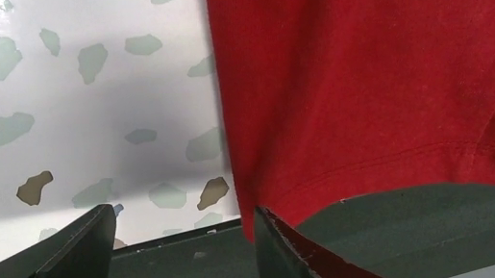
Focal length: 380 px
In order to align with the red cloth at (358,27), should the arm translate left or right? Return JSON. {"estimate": "right"}
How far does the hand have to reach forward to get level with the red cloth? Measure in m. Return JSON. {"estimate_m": 0.037}
